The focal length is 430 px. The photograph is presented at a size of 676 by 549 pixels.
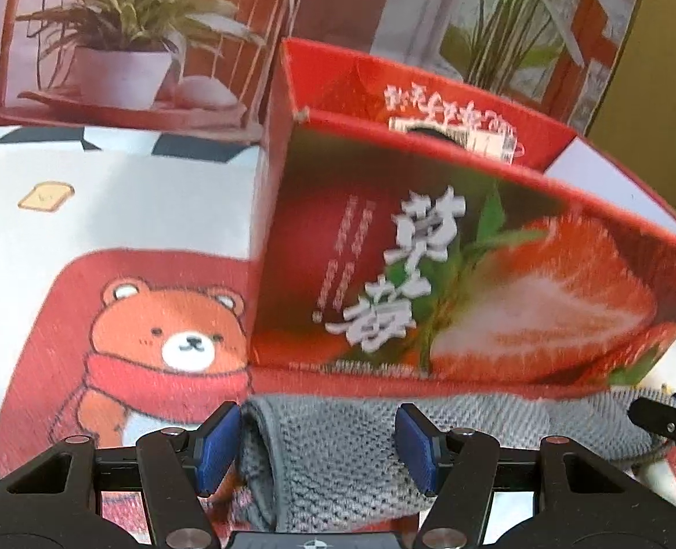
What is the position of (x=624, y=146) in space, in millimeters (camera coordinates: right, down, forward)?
(492, -228, 603)

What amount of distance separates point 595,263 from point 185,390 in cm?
20.9

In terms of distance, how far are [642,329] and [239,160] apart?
371 mm

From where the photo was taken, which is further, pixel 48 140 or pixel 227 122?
pixel 227 122

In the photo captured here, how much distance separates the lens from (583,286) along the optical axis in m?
0.199

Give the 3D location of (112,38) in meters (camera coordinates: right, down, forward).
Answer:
(-0.289, -0.319, 0.454)

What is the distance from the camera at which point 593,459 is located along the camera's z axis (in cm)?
7.9

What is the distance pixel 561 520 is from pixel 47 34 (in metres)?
0.674

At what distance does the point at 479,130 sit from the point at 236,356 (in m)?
0.298

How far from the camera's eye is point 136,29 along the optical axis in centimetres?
45.5

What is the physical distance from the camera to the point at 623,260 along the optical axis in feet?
0.626

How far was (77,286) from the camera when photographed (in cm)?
22.0

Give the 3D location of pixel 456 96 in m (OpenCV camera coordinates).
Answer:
(0.106, -0.159, 0.351)

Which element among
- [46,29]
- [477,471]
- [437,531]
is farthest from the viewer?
[46,29]

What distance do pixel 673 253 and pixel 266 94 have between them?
1.683 ft

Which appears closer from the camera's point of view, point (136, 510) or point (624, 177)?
point (136, 510)

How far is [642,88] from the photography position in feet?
1.776

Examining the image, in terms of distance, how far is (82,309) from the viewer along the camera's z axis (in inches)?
8.18

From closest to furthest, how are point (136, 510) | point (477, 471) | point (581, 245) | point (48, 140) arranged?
point (477, 471), point (136, 510), point (581, 245), point (48, 140)

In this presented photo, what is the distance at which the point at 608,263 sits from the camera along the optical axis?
0.625ft

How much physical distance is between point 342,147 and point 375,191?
2.2 cm

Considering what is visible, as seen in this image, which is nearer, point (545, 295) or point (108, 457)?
point (108, 457)

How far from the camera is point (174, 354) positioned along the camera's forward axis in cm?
20.3
